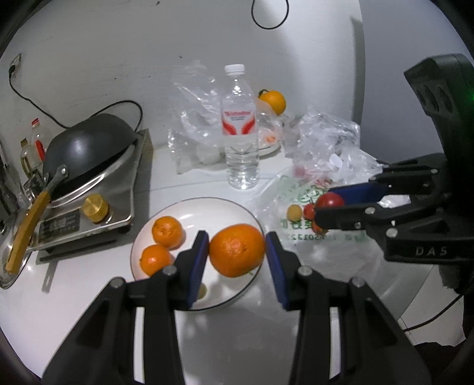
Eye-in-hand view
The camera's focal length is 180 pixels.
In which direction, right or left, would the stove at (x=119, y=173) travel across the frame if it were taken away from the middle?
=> Left
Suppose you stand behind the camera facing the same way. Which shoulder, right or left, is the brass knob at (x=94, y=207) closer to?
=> Left
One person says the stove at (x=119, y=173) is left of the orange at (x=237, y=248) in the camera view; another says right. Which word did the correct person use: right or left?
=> Left
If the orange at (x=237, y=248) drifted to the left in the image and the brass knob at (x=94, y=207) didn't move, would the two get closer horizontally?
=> Yes
